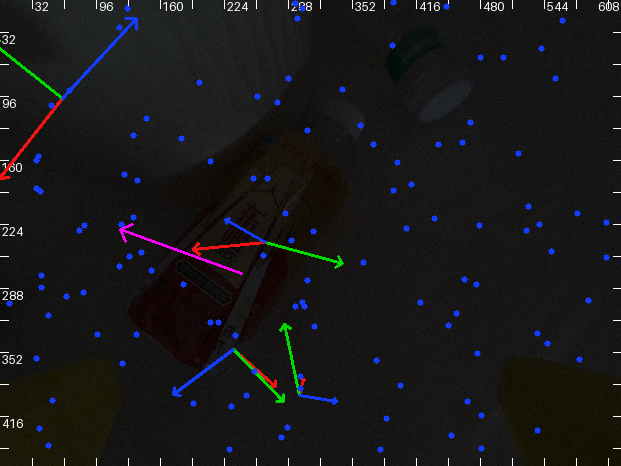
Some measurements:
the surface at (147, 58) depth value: 134 millimeters.
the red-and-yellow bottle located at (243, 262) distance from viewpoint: 200 millimeters.
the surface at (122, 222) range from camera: 282 millimeters.
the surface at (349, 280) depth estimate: 257 millimeters.
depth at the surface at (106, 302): 269 millimeters.
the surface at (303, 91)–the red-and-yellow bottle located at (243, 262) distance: 137 millimeters.
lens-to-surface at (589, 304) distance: 240 millimeters.
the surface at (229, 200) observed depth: 211 millimeters.
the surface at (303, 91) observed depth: 268 millimeters.
